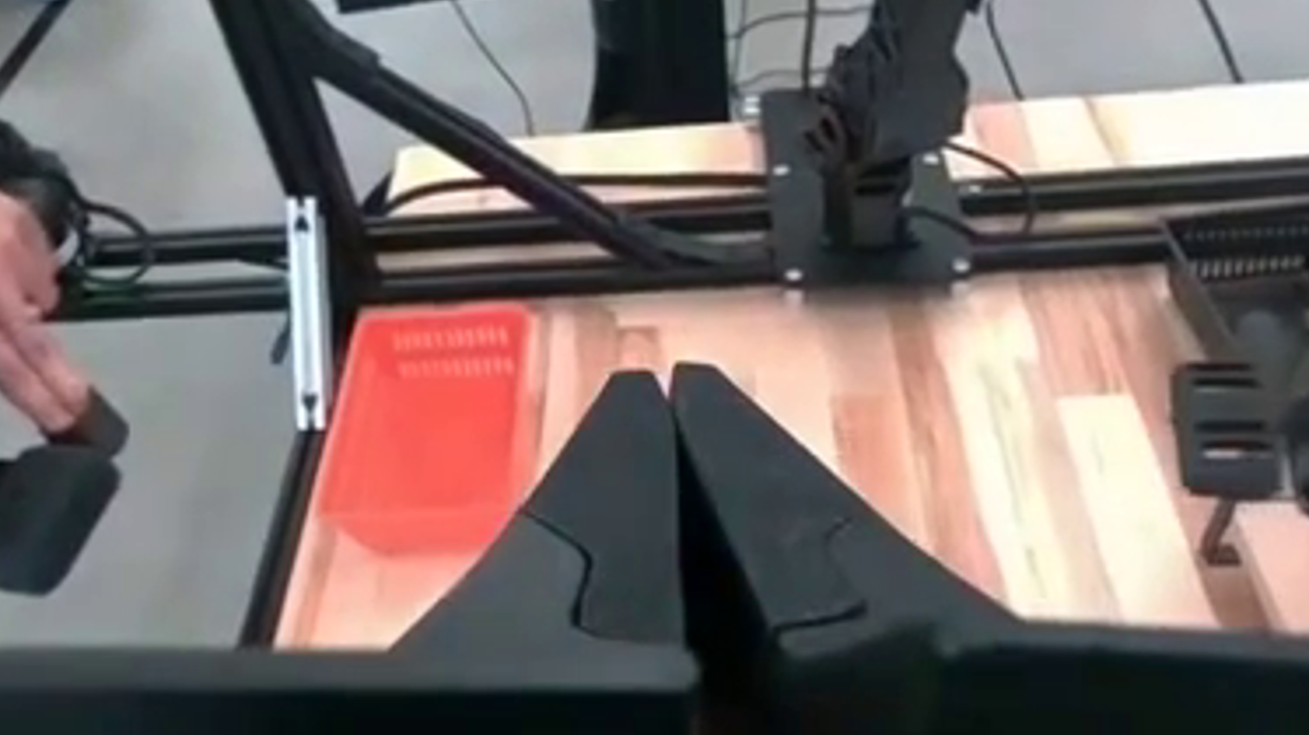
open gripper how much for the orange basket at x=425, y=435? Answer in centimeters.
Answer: 12.0 centimeters.
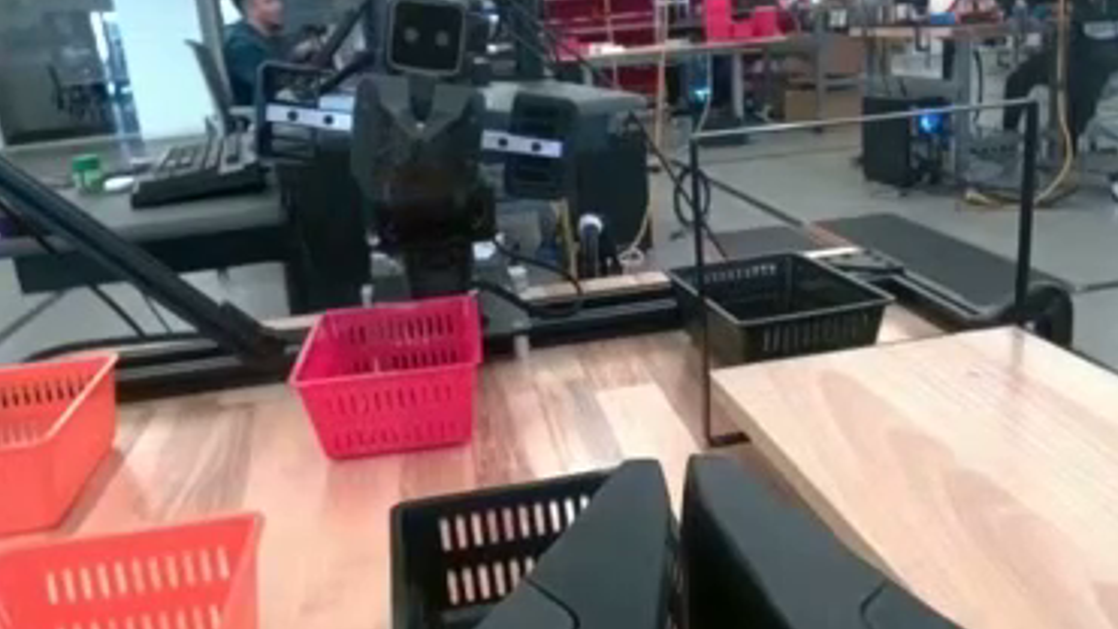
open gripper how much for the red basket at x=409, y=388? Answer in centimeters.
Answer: 11.2 centimeters.
